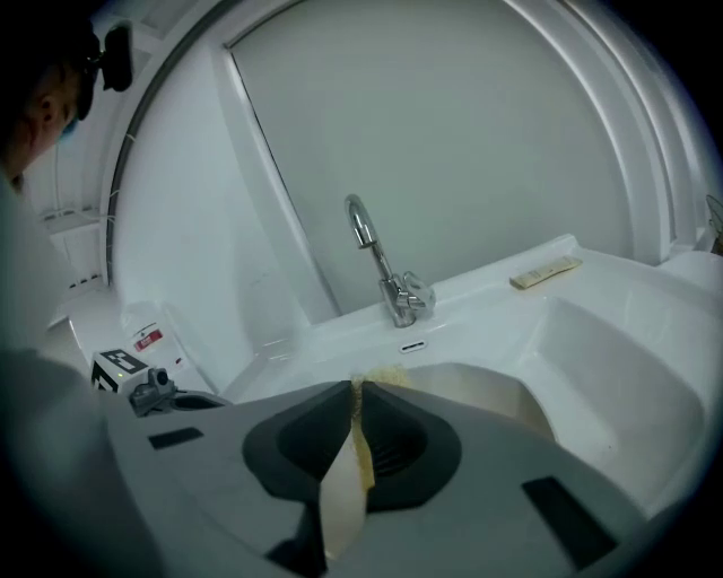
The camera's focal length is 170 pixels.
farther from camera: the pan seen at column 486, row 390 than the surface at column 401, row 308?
no
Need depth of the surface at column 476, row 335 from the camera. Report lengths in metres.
0.276m from the camera.
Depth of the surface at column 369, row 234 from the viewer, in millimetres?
188mm, roughly.
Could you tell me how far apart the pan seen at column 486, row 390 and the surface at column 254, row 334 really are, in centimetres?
Somewhere around 63.8cm.
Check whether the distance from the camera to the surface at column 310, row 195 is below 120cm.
yes
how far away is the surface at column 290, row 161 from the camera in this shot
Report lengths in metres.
Looks like 0.484m.
